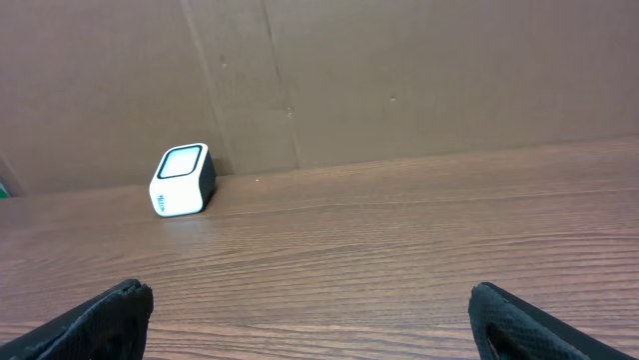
Prompt: distance camera the spot at pixel (200, 210)
Response: About 56.0 cm.

Prompt: Which of the spot at pixel (534, 277) and the spot at pixel (120, 327) is at the front, depth-wise?
Response: The spot at pixel (120, 327).

Prompt: How far off is the spot at pixel (541, 281) from whoever took this picture?
Response: About 30.4 cm.

Prompt: What's the depth of the spot at pixel (110, 329) in this frame?
Response: About 7.8 cm.

Prompt: Along the viewing direction, how far away is the spot at pixel (369, 245)?
Response: About 39.9 cm.

